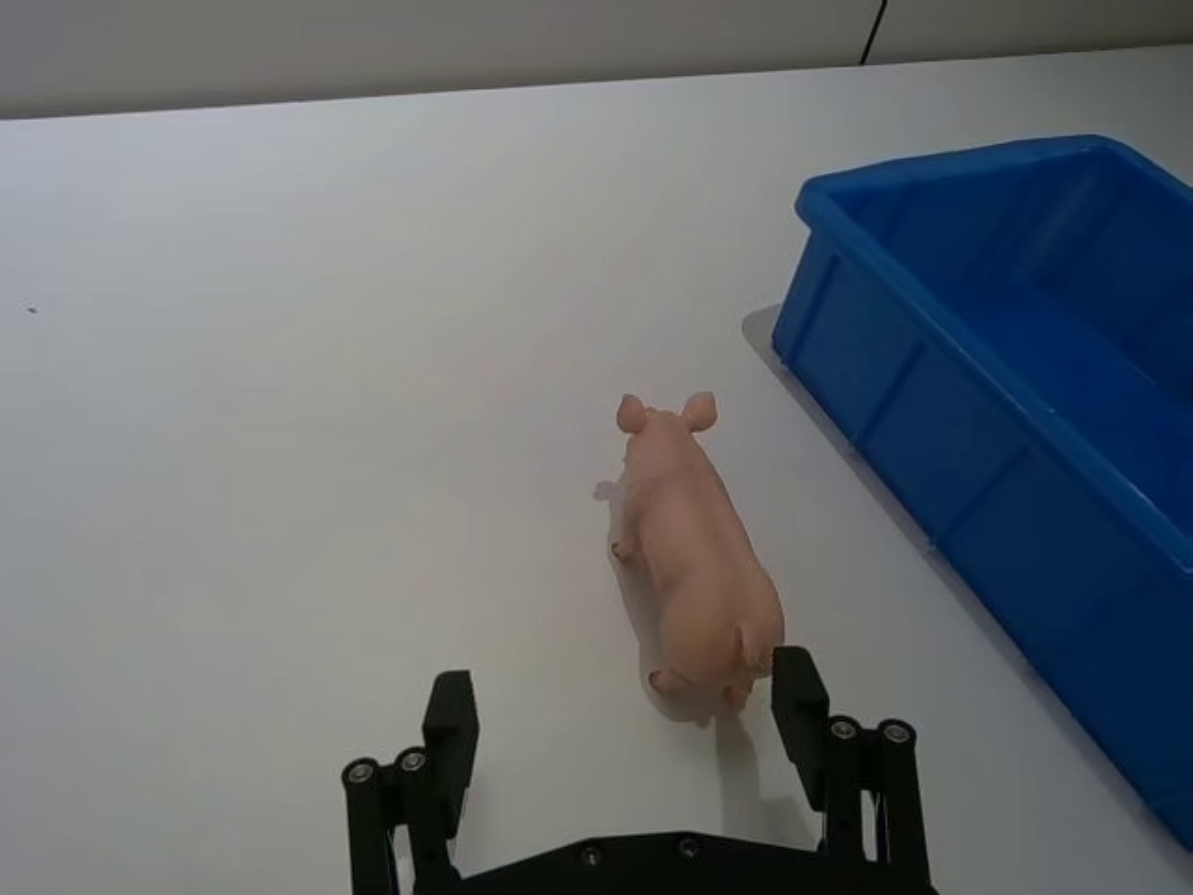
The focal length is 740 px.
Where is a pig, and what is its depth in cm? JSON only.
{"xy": [694, 562], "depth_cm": 18.9}
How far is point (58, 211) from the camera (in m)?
0.289
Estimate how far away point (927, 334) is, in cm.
22.1
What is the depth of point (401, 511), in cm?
23.4
